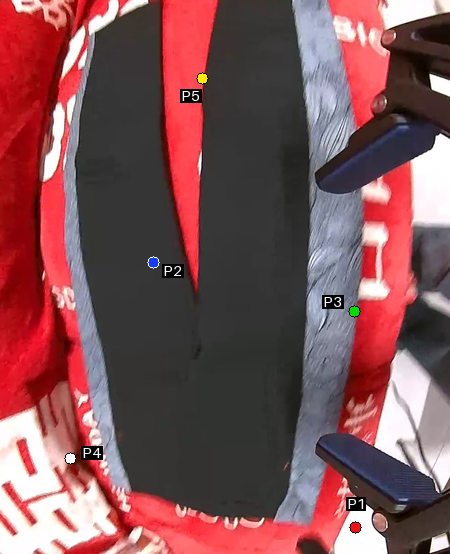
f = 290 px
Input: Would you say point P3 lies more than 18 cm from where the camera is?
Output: yes
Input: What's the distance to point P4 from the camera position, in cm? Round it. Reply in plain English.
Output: It's roughly 37 cm from the lens.
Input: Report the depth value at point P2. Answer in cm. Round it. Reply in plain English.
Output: About 31 cm from the camera.
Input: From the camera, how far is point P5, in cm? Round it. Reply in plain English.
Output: Depth: 28 cm.
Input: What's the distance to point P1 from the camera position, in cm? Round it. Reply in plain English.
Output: Looks like 73 cm.
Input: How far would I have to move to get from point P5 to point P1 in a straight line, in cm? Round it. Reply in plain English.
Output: It's about 144 cm.
